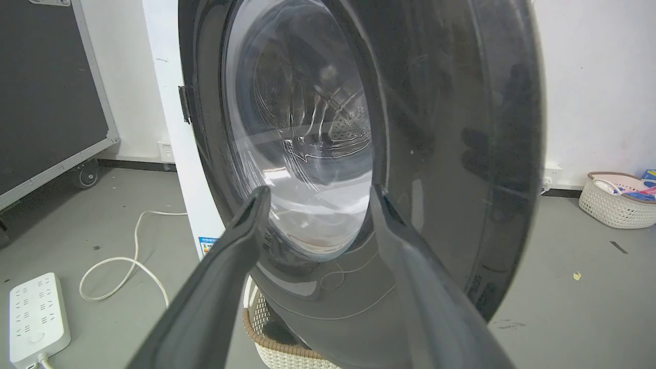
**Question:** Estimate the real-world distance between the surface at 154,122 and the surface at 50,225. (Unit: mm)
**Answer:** about 519 mm

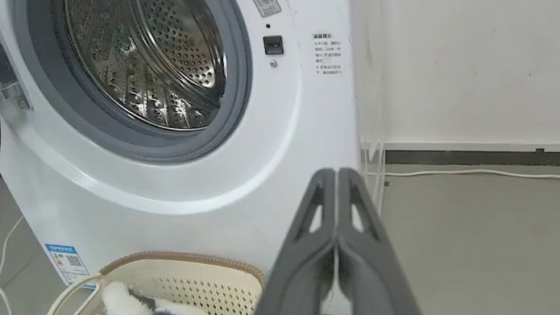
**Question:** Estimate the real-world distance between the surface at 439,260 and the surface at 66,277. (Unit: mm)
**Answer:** about 738 mm

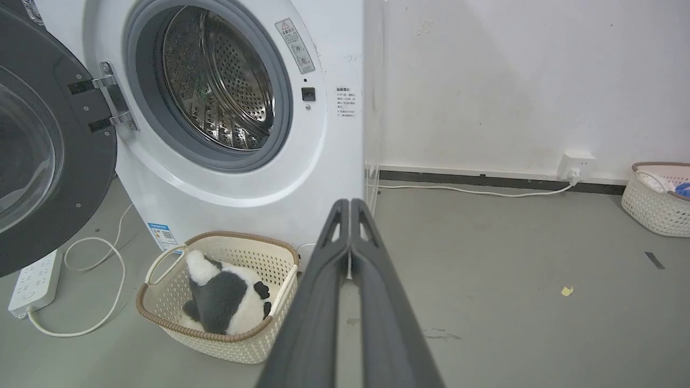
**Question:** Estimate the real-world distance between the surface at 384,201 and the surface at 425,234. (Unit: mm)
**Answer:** about 217 mm

